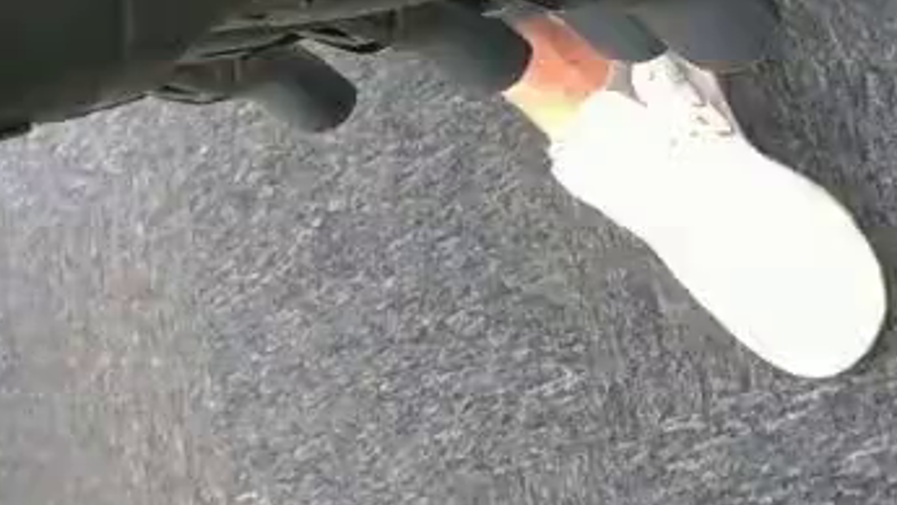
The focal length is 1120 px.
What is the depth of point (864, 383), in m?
0.642
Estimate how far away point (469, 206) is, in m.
0.888
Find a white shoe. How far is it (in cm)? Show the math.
Location: (747, 230)
Opposite edges: (597, 94), (876, 340)
Apparent size = sqrt((876 - 597)**2 + (340 - 94)**2) = 372 px
Actual size ~ 21.1 cm
Depth = focal length * actual size / apparent size = 1120 * 21.1 / 372 = 63.5 cm
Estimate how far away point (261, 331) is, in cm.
107.0
